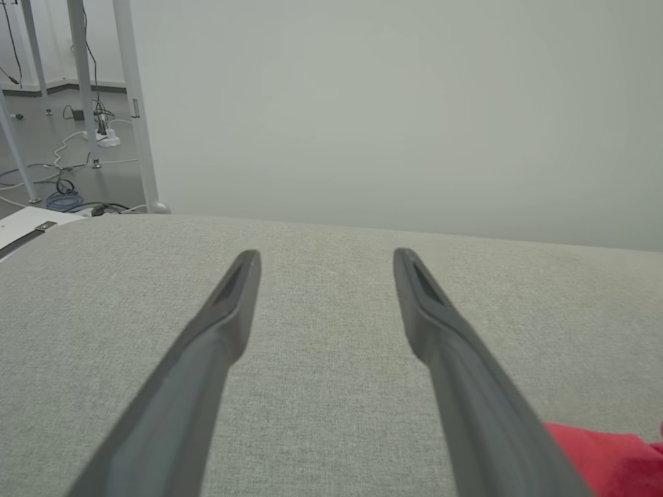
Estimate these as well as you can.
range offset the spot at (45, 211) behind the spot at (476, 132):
5.9 inches.
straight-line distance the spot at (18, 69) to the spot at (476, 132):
111.8 inches.
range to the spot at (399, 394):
10.1 inches.
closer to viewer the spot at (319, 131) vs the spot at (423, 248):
The spot at (423, 248).
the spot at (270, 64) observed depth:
21.8 inches.
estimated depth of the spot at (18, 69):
77.4 inches.
